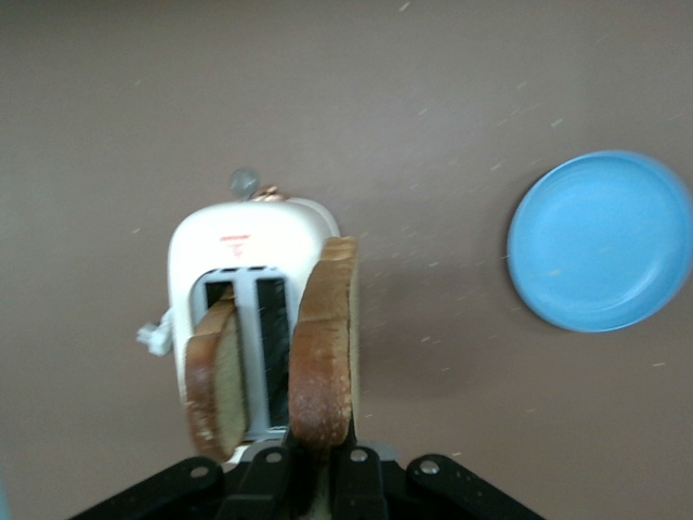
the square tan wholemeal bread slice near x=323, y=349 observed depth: 13 cm
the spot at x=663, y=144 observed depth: 46 cm
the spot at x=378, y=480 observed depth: 10 cm
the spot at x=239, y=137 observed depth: 47 cm
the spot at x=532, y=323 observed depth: 49 cm
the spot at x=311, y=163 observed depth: 47 cm
